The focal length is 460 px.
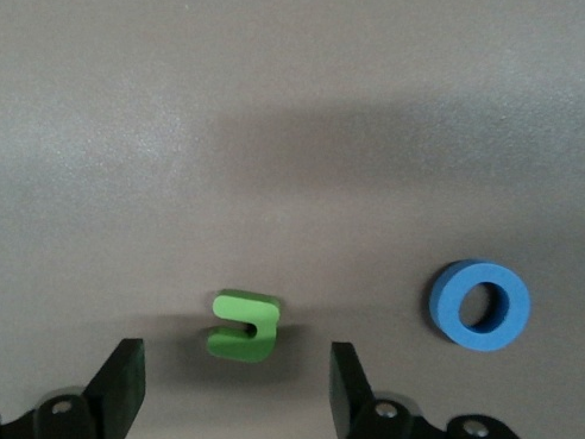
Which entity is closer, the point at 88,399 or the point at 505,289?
the point at 88,399

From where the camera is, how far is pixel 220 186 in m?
0.165

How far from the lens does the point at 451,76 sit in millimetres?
162

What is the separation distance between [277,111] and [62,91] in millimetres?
77

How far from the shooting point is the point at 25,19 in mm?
153

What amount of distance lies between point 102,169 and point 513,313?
0.508ft

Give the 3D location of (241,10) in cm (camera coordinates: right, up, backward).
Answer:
(-1.8, 7.3, -15.6)

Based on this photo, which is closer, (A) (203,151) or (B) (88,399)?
(B) (88,399)

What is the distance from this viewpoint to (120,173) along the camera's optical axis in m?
0.163

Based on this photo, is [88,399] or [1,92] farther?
[1,92]

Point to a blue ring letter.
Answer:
(479, 305)

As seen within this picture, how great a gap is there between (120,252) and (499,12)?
15.9 cm

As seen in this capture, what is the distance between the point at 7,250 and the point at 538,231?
0.195m

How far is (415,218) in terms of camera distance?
169 millimetres

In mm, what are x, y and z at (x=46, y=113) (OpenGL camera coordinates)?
(-88, 38, -159)

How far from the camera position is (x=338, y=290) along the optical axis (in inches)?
6.79

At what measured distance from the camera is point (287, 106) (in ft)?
0.530

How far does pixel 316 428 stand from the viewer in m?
0.181

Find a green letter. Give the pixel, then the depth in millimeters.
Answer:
(265, 328), 165 millimeters
